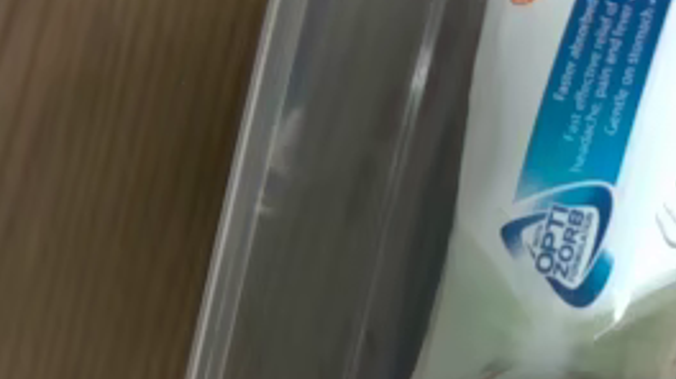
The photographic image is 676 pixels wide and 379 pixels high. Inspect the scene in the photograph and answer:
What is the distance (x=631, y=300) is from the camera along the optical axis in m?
0.113

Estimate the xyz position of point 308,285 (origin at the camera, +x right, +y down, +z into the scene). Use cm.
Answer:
(-0.7, 2.5, 22.4)

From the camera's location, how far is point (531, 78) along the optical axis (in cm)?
12.0

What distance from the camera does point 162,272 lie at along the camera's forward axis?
0.251 meters

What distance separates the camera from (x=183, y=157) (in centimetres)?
24.9

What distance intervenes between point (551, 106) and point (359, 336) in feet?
0.367

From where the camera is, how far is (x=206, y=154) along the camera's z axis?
0.803 feet

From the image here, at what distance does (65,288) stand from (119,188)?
1.41 inches

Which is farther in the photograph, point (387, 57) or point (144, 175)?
point (144, 175)

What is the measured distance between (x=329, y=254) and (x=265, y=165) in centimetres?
3.2

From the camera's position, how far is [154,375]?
0.821ft

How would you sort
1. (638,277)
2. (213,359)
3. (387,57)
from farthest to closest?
(213,359)
(387,57)
(638,277)

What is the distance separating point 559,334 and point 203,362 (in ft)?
0.474

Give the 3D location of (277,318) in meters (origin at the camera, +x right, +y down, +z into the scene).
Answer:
(-0.015, 0.035, 0.229)

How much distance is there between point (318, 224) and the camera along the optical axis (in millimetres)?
224

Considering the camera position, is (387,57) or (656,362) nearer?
(656,362)

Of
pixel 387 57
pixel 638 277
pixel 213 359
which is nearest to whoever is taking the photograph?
pixel 638 277

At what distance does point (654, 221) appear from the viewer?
111mm

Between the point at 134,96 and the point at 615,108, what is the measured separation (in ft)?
0.576

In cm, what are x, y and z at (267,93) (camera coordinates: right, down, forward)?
(-1.8, -2.6, 23.5)

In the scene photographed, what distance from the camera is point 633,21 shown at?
0.113 meters

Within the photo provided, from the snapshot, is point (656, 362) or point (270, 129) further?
point (270, 129)

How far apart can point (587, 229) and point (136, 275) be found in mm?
169
